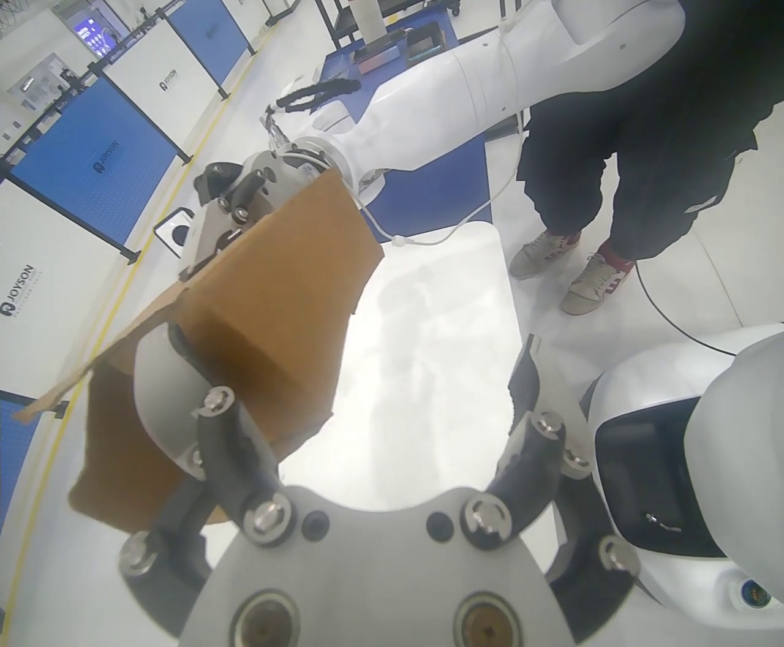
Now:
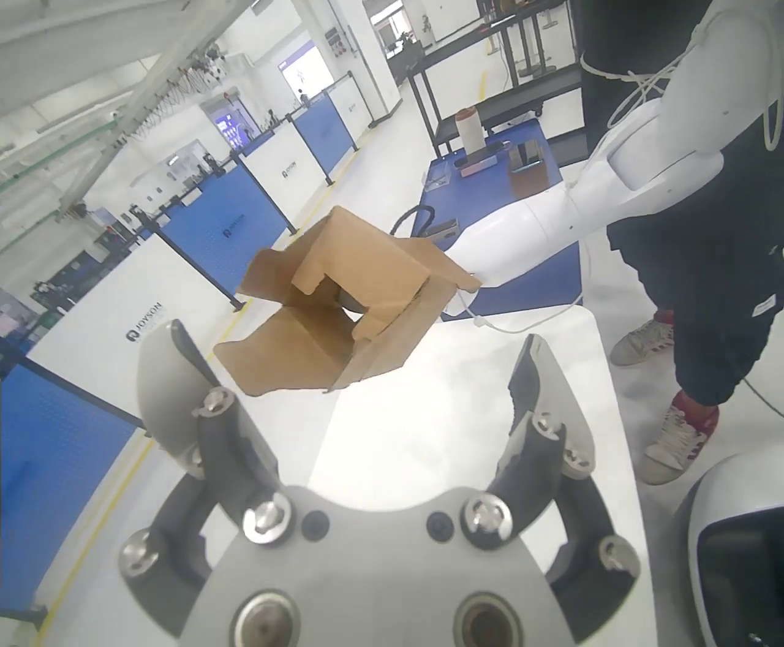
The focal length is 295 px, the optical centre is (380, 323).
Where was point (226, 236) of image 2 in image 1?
[99, 172]
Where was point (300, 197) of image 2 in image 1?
[188, 115]
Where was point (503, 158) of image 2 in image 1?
[405, 49]
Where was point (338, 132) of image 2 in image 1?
[228, 30]
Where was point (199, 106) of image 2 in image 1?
[51, 11]
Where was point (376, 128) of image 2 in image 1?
[276, 26]
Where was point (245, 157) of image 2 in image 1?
[109, 66]
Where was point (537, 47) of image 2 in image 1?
out of view
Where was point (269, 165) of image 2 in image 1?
[141, 75]
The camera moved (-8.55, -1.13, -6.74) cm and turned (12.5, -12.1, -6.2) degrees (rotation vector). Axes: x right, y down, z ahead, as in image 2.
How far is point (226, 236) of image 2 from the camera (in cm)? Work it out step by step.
Match in image 1: (99, 172)
Lens distortion: too large to triangulate
Estimated depth ~ 325.9 cm
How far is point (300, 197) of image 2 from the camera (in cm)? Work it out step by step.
Match in image 1: (188, 115)
Lens distortion: too large to triangulate
Estimated depth ~ 427.8 cm
